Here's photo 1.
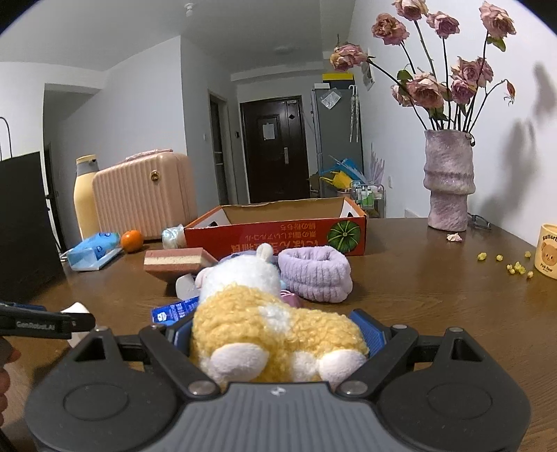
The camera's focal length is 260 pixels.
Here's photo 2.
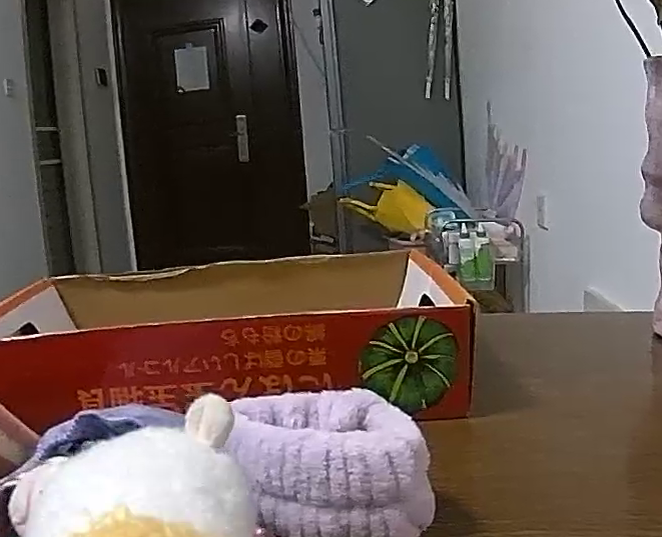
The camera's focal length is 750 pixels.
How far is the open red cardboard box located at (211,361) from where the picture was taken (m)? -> 0.42 m
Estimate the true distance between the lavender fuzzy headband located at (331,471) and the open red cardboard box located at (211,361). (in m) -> 0.16 m
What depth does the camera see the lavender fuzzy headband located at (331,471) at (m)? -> 0.28 m
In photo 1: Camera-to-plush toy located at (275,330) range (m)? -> 0.10 m
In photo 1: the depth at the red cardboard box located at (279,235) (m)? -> 0.44 m
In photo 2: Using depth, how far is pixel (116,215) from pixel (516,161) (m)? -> 3.17 m
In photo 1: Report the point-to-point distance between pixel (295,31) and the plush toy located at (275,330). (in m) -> 3.77 m
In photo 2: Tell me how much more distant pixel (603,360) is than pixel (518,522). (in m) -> 0.23 m
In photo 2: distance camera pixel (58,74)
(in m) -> 4.06 m
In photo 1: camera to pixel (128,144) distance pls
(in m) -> 2.68 m
